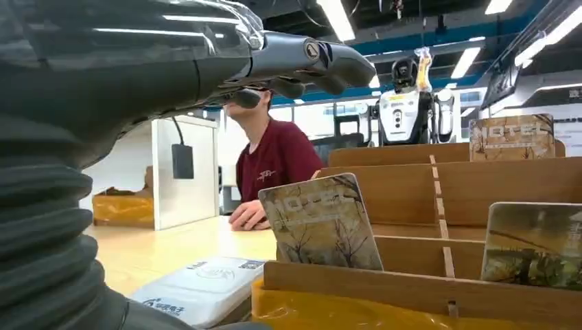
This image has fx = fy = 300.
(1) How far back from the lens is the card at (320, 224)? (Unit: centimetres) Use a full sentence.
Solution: The range from the camera to the card at (320, 224) is 15.1 centimetres.
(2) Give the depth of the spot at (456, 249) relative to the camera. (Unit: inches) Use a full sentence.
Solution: From the viewpoint of this photo, the spot at (456, 249) is 5.7 inches away.
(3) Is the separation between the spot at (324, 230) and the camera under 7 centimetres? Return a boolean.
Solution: false
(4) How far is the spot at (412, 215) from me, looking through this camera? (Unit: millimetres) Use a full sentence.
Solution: The camera sees the spot at (412, 215) at a depth of 233 millimetres.
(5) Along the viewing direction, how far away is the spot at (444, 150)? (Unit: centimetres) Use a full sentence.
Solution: From the viewpoint of this photo, the spot at (444, 150) is 25.3 centimetres away.
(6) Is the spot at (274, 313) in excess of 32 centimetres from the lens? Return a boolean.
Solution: false
